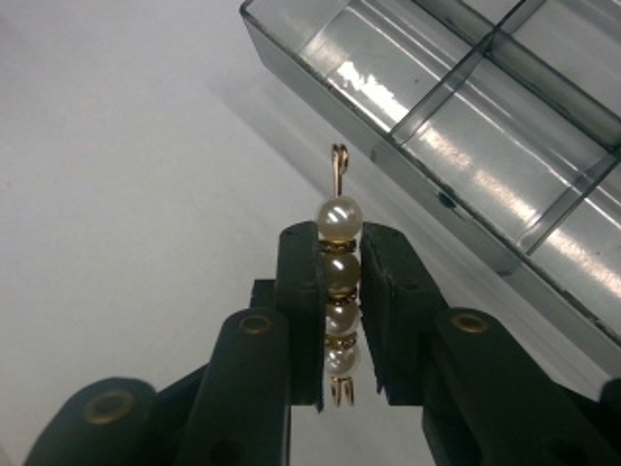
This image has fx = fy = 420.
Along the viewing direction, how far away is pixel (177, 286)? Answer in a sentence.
Along the camera's viewing axis, pixel (177, 286) is 171 mm out.
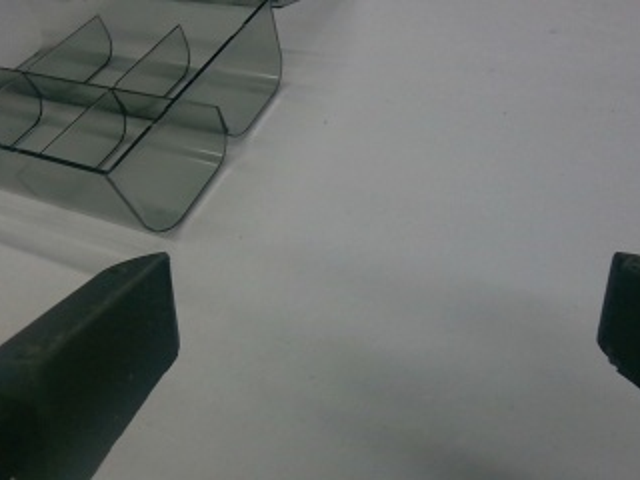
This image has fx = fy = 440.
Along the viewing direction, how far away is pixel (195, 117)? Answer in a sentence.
Along the camera's viewing axis, pixel (195, 117) is 183 mm out.
